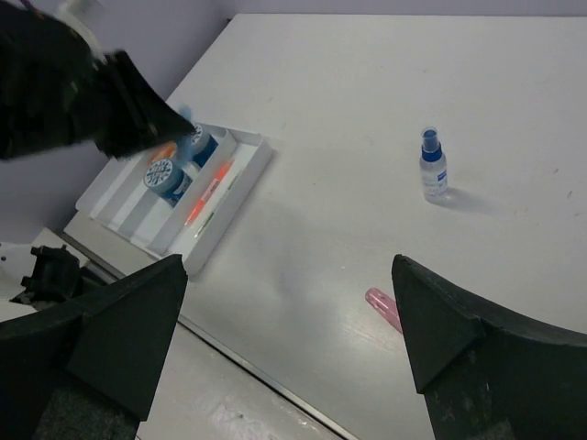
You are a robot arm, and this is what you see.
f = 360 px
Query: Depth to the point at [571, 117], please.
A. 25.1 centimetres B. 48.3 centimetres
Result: B
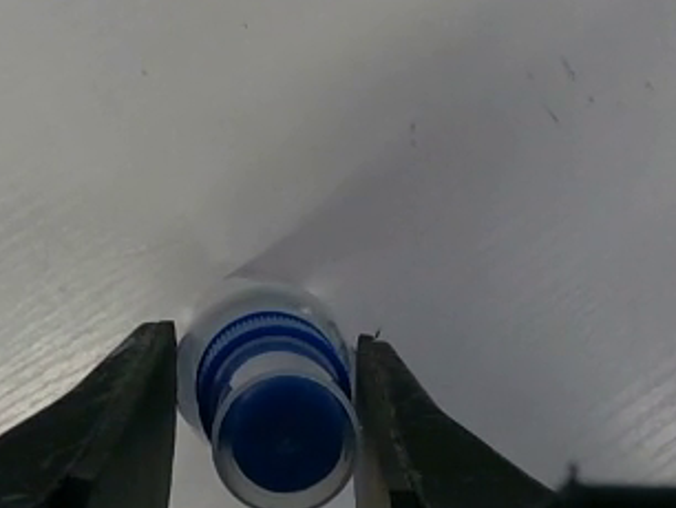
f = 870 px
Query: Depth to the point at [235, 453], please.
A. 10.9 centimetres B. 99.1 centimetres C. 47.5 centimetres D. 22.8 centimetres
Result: A
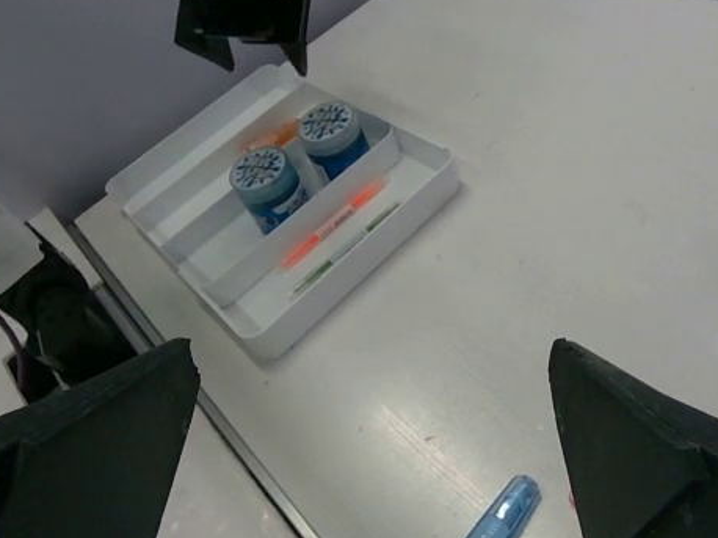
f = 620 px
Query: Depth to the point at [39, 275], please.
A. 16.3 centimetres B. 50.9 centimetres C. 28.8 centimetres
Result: B
